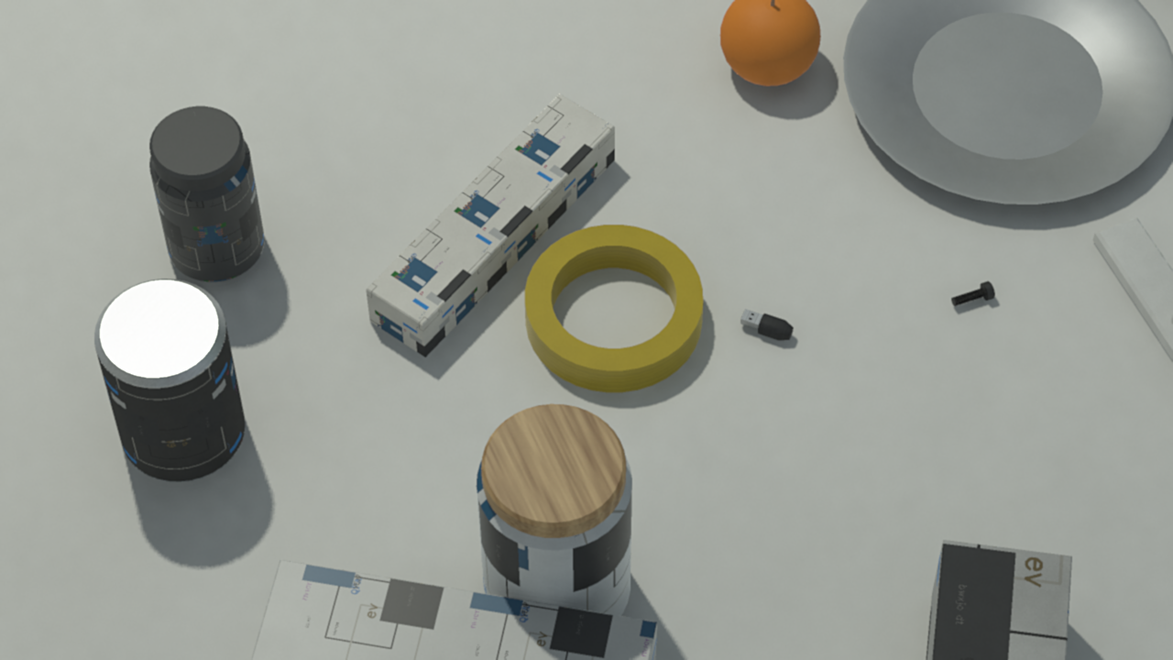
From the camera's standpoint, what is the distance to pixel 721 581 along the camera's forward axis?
1.582 metres

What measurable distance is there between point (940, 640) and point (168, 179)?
0.524 m

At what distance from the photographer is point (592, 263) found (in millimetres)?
1698

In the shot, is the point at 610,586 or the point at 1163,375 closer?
the point at 610,586

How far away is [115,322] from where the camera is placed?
5.091 feet

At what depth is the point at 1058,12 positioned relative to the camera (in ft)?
5.945

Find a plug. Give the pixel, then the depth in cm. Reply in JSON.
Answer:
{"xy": [767, 324], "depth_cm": 166.8}

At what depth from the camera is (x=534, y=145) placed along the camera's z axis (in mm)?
1716

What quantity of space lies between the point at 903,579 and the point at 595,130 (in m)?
0.350

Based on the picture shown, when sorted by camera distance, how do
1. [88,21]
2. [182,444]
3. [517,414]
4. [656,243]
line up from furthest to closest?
[88,21]
[656,243]
[182,444]
[517,414]

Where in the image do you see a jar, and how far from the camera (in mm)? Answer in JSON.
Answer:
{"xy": [206, 193], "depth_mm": 1627}

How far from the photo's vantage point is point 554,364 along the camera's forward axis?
1653mm

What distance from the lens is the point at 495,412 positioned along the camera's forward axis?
1647 millimetres

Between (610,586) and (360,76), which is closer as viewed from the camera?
(610,586)

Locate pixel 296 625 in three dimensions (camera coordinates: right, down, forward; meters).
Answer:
(-0.158, 0.161, 1.498)

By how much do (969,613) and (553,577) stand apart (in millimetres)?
227

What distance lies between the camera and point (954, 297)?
1.683 m

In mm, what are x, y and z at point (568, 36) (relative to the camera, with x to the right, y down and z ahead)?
(-12, -193, 1812)

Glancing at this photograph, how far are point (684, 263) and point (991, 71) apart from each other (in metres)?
0.264
